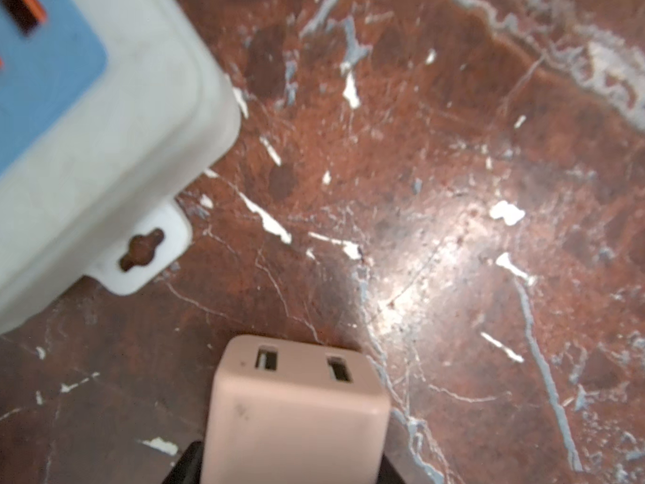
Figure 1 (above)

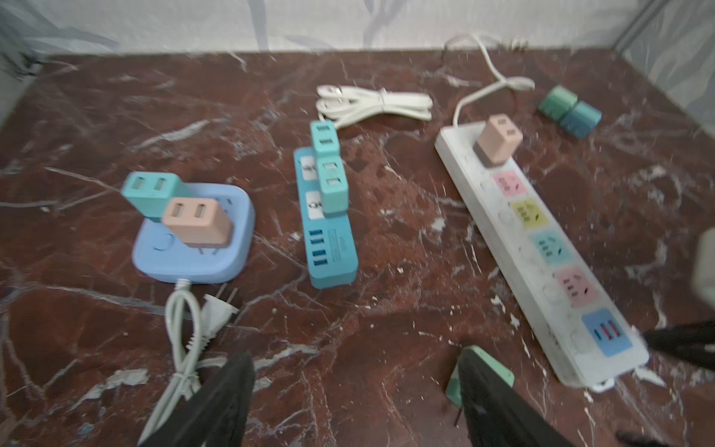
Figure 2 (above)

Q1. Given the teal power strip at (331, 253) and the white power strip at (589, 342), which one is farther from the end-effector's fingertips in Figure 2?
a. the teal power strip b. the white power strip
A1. b. the white power strip

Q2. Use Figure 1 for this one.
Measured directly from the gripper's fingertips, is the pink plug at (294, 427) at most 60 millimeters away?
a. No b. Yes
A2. b. Yes

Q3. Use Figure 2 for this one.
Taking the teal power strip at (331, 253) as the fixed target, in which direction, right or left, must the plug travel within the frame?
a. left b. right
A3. b. right

